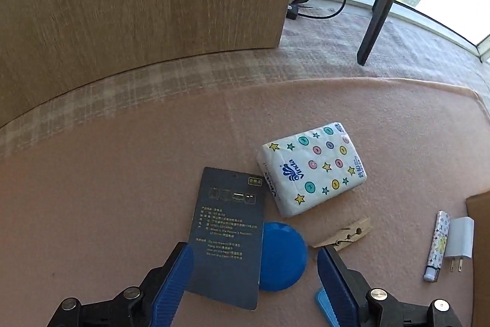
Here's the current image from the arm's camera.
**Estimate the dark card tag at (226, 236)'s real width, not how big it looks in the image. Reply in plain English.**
The width across the dark card tag at (226, 236) works out to 4.9cm.

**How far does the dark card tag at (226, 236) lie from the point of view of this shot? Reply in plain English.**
Along the camera's viewing axis, the dark card tag at (226, 236) is 15.4cm out.

